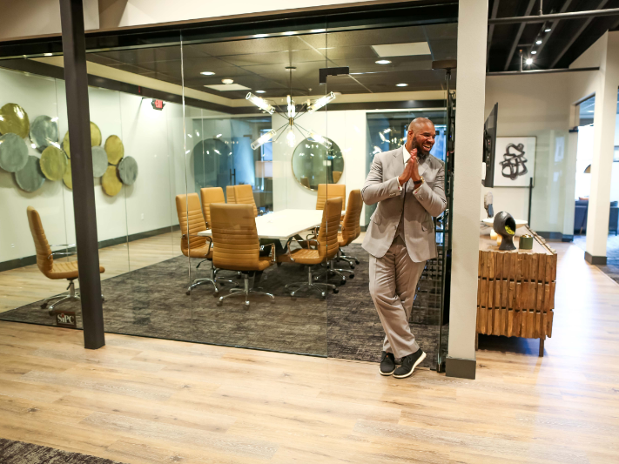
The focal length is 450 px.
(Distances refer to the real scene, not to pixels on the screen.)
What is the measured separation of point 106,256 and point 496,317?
320 cm

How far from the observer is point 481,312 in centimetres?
327

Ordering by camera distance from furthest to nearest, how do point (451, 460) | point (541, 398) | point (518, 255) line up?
point (518, 255) > point (541, 398) > point (451, 460)

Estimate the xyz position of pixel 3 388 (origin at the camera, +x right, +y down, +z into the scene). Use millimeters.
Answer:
(-1922, 987, 2911)

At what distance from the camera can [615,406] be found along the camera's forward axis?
253 cm

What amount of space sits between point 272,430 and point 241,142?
1.98m

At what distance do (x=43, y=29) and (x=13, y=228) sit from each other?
70.7 inches

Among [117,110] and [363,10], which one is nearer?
[363,10]

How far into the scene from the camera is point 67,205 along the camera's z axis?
13.7ft

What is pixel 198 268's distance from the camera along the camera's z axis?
370 centimetres

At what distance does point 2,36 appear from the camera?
3.79 m

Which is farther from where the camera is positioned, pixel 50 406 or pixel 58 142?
pixel 58 142

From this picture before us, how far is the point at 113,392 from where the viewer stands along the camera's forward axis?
9.25 ft

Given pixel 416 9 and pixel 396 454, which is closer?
pixel 396 454

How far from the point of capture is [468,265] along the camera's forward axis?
2.82 meters

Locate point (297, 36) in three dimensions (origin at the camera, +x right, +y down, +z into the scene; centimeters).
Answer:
(-9, -139, 323)

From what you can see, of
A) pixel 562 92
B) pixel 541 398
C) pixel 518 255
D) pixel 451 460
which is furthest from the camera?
pixel 562 92

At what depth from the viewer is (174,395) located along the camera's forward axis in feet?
9.04

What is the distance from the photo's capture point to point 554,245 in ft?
26.4

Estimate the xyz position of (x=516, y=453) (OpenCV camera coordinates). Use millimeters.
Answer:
(978, 1043, 2112)

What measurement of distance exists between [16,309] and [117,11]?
2816 mm

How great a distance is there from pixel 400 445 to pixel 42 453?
1.72 m

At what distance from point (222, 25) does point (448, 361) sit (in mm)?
2847
